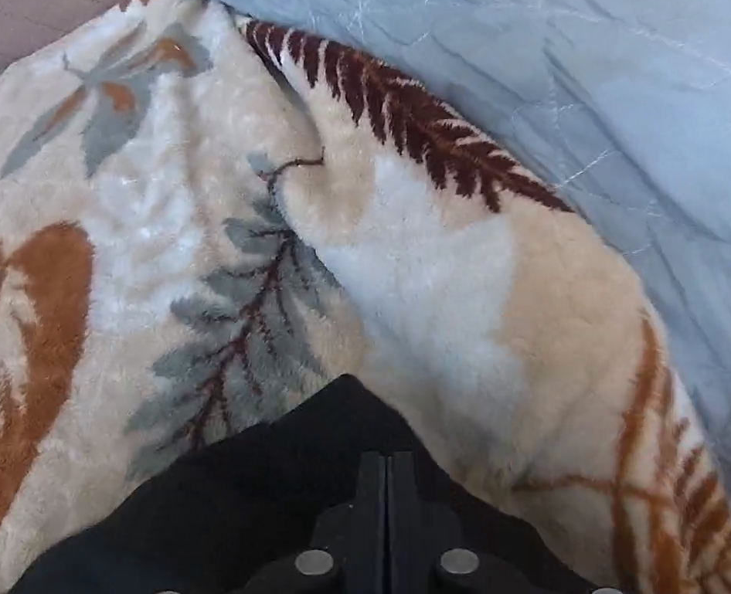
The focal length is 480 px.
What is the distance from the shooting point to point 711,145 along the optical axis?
0.142 metres

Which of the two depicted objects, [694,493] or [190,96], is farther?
[190,96]

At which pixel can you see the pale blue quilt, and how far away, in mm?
(580,76), 161 mm

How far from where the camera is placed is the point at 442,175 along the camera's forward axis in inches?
6.87

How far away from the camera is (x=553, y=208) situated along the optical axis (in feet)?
0.512

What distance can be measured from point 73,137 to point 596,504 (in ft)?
0.978

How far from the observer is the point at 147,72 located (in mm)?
255

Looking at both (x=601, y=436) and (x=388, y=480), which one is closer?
(x=388, y=480)

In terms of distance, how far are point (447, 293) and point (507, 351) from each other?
27mm

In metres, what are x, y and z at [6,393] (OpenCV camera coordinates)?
(-0.146, 0.035, 0.149)

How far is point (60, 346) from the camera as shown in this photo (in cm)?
16.4

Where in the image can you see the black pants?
(203,541)

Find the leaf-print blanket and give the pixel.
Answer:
[78,225]

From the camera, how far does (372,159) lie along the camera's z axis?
0.646 feet

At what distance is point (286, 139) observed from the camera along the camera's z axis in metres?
0.203

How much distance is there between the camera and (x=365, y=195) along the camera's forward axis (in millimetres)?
187

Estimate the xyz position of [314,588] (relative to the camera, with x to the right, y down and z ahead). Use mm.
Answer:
(-9, 47, 67)

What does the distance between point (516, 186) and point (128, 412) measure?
0.163 meters

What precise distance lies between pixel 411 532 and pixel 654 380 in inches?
3.53

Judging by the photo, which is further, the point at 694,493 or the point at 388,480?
the point at 694,493
